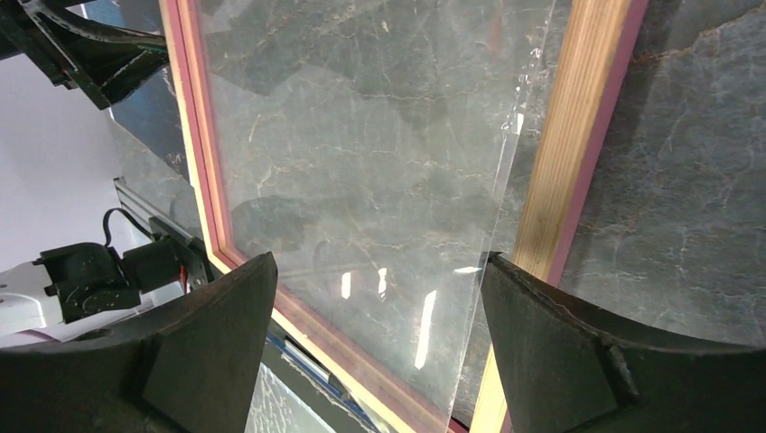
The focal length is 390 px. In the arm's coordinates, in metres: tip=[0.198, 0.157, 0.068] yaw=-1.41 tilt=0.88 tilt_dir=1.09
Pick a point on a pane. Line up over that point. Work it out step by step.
Pane: at (368, 90)
Where the gripper would land: (465, 216)
Gap right in the picture: about -0.065 m
Gap up in the picture: about 0.055 m
Picture right, in the arm's axes = (cos(yaw), sin(yaw)) = (cos(-1.41), sin(-1.41)) = (0.160, -0.987)
Picture up, in the arm's axes = (-sin(yaw), cos(yaw)) = (0.987, 0.160)
Move = gap right * picture right + gap up * picture up = -0.065 * (0.160, -0.987) + 0.055 * (0.987, 0.160) = (0.044, 0.073) m
Target = tip + move = (0.198, 0.157) + (0.044, 0.073) = (0.242, 0.230) m
Length of the move = sqrt(0.044^2 + 0.073^2) = 0.085 m
Lined up to begin with (within 0.02 m)? 0.085 >= 0.02, so no
